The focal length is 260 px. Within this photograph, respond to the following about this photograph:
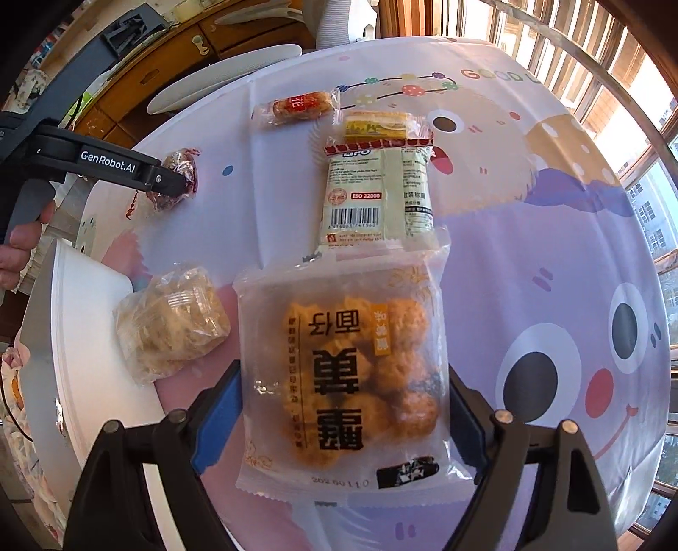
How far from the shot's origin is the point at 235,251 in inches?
6.26

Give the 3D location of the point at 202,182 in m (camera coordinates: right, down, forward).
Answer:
(-0.116, -0.093, 0.182)

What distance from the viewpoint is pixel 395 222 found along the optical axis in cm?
12.7

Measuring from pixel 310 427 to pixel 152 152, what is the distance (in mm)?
339

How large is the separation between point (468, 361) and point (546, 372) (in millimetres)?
54

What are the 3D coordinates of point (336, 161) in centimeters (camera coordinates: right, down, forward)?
(-0.2, -7.9, 14.2)

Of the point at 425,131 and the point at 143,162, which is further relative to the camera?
the point at 425,131

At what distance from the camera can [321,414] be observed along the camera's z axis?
0.085m

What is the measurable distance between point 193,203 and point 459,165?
202mm

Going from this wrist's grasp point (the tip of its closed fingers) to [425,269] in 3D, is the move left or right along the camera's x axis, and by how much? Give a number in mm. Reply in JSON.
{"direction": "right", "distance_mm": 33}

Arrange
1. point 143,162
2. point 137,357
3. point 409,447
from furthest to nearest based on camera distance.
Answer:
point 137,357, point 143,162, point 409,447

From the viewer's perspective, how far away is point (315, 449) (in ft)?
0.275

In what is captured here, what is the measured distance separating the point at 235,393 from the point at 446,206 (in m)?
0.148

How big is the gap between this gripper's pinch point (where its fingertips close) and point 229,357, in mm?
70

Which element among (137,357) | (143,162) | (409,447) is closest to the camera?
(409,447)

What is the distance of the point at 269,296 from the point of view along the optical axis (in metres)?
0.109

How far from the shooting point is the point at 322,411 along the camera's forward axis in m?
0.085

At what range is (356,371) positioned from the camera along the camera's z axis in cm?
8.7

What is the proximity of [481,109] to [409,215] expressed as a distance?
0.465 feet

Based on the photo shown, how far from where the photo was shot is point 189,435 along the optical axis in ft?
0.209

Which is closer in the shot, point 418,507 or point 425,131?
point 418,507

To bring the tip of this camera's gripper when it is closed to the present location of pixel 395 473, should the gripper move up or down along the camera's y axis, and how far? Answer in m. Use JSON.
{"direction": "down", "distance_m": 0.033}

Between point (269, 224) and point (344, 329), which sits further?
point (269, 224)

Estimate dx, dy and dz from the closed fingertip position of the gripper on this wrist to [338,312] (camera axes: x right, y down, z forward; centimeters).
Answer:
(-0.2, -2.9, -3.3)

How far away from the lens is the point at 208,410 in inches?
2.99

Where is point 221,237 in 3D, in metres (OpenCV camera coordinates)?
(-0.082, -0.038, 0.164)

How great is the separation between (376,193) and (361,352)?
8.7 cm
